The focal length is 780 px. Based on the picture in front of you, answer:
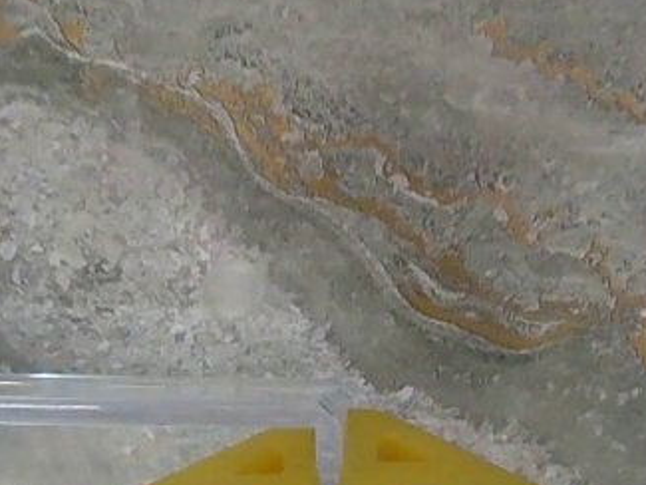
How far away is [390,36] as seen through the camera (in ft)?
0.48

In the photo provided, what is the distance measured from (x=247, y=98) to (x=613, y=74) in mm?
70

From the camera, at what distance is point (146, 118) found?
15.3 centimetres

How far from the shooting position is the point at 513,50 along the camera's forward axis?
0.474 feet

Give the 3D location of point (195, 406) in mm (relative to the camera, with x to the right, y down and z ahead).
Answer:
(-25, 32, 156)

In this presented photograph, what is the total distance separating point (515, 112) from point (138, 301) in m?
0.08

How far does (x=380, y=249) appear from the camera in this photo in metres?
0.15

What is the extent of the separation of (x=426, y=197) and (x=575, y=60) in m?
0.04

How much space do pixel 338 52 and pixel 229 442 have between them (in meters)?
0.08

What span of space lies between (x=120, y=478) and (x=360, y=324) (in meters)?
0.06

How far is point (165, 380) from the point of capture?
160mm

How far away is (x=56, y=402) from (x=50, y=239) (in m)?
0.03

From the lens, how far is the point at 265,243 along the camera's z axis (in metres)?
0.15

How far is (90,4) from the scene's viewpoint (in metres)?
0.15

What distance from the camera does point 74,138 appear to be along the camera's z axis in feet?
0.51

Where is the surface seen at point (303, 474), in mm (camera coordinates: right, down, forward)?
(-2, 23, 79)

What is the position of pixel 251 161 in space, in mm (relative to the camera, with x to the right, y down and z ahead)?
(-14, -16, 152)

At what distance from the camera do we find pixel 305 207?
152 mm
